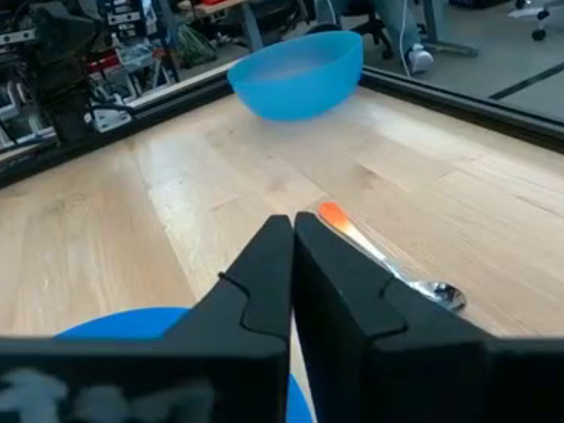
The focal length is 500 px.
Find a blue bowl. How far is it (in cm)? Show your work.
Pixel: (310, 77)
Edges: (238, 95), (362, 61)
Span in pixels = √((362 - 238)² + (95 - 61)²) = 129 px
Physical span ≈ 15.1 cm
Depth = focal length × physical span / span in pixels = 500 × 15.1 / 129 = 58.5 cm
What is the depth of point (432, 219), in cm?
36.4
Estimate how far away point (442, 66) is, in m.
2.854
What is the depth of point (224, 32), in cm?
372.5
